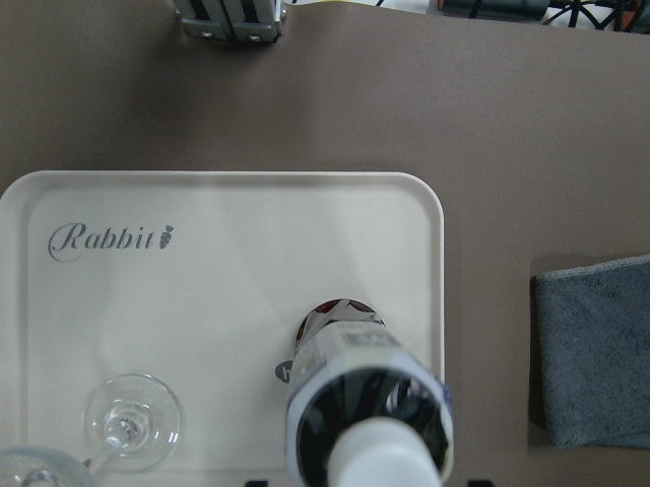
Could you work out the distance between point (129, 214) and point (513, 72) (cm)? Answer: 29.5 centimeters
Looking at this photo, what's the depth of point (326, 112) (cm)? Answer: 33.7 centimeters
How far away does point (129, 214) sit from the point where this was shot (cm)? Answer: 33.2 centimeters
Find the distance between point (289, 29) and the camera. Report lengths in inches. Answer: 13.3 inches
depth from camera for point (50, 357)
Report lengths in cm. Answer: 32.9 centimeters
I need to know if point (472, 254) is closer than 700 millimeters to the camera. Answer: yep
